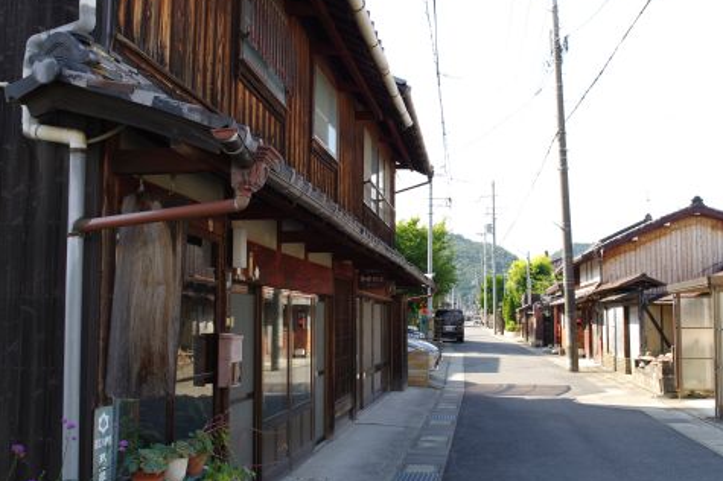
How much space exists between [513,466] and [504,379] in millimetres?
14182

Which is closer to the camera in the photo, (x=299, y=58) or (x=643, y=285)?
(x=299, y=58)

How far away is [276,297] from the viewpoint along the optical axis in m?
8.65

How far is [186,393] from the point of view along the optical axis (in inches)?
222

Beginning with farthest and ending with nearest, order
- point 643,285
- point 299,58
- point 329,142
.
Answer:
point 643,285
point 329,142
point 299,58

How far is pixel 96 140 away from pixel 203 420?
2.84 metres

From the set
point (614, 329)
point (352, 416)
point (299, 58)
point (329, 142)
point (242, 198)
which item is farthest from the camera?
point (614, 329)

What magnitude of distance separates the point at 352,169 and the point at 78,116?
8751 mm

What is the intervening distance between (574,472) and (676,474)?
133 cm

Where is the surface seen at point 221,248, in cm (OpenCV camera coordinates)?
(-126, 8, 644)

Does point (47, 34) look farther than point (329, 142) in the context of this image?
No

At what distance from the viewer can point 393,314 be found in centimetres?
1982

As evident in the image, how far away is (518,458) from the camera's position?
1039 centimetres

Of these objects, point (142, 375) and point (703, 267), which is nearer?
point (142, 375)

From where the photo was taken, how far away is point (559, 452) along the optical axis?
1082cm

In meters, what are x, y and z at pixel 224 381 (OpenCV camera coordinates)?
(-1.13, 1.16, 5.89)

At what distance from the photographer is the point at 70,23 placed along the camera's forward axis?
169 inches

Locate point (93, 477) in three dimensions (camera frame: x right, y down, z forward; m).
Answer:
(-1.41, 1.25, 3.78)

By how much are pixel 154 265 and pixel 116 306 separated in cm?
31

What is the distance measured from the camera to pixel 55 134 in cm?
402

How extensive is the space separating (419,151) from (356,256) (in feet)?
21.1

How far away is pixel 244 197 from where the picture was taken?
370cm

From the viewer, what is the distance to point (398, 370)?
768 inches
